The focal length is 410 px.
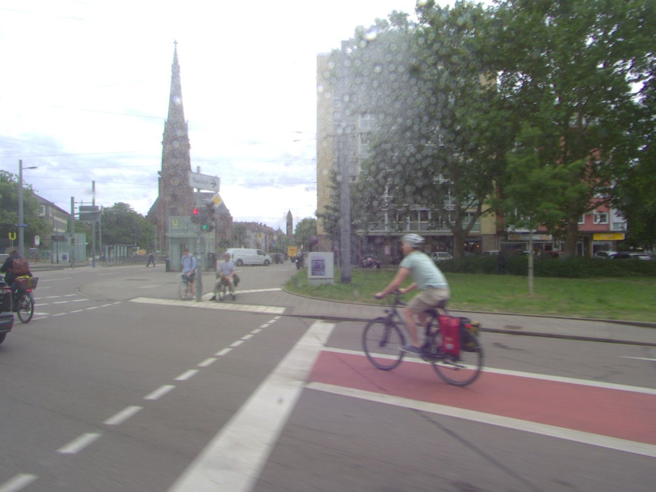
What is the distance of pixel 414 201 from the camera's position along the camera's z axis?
37792mm

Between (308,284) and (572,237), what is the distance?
18.2m

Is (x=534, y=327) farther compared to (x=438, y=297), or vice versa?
(x=534, y=327)

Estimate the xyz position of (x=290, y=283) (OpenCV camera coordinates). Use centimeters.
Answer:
(-168, 164, 1876)

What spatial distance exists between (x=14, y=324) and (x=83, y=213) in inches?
1637

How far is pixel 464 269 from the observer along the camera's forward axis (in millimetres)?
29362

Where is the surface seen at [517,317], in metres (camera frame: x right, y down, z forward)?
(4.65, 1.69, 9.86)

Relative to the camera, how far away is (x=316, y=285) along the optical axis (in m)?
17.8

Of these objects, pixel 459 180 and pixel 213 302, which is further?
pixel 459 180

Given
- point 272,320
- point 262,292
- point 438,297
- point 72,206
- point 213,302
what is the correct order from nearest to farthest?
point 438,297 < point 272,320 < point 213,302 < point 262,292 < point 72,206

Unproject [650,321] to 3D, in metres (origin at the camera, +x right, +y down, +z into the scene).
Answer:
(7.21, 1.62, 8.87)

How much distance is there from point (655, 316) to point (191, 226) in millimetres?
30288

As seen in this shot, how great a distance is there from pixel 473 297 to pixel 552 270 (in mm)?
13582

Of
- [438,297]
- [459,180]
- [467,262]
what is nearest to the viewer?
[438,297]

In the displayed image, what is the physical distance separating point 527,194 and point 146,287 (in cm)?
1659

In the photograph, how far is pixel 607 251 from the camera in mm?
46295

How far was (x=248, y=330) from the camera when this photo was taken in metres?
9.03

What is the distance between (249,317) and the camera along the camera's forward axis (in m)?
11.1

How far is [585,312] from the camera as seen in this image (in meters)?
10.5

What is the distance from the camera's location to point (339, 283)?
62.7ft

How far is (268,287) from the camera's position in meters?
18.2

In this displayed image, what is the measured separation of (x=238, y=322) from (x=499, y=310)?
6.96 meters

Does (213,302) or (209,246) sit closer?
(213,302)
